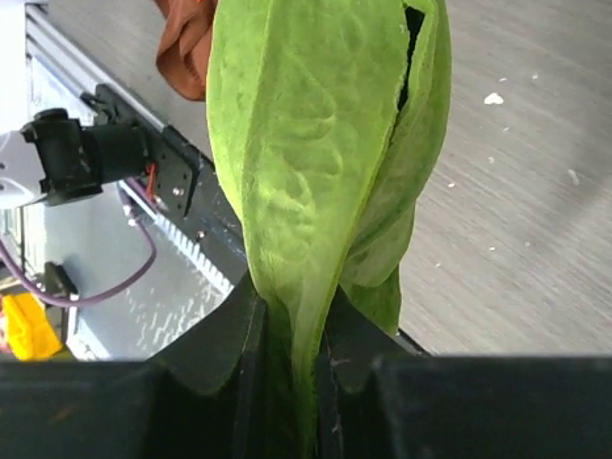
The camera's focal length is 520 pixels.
Distance of the surface at column 151, row 208 from the lens in millimeters?
=> 624mm.
how far between the surface at column 103, row 228 and the long green leaves located at column 305, row 86
Measure in millimeters.
=> 694mm.
which is deeper the surface at column 103, row 228 or the long green leaves located at column 305, row 86
=> The surface at column 103, row 228.
